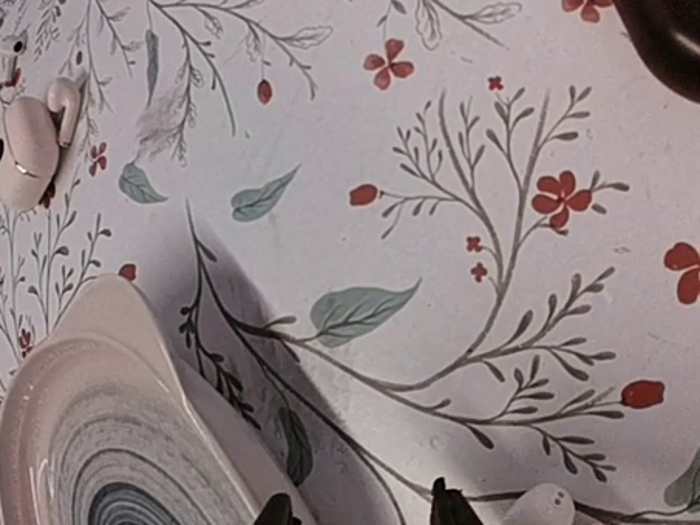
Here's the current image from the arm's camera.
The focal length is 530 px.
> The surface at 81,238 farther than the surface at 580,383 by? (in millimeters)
approx. 96 mm
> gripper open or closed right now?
It's open
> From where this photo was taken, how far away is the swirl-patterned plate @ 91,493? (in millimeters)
approx. 175 mm
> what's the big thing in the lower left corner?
It's a glazed dish with a grey swirl pattern inside.
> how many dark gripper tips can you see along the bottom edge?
There are two dark tips visible.
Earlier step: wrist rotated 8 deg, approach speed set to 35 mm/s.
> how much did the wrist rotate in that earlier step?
8 deg
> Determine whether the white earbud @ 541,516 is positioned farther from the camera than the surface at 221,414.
no
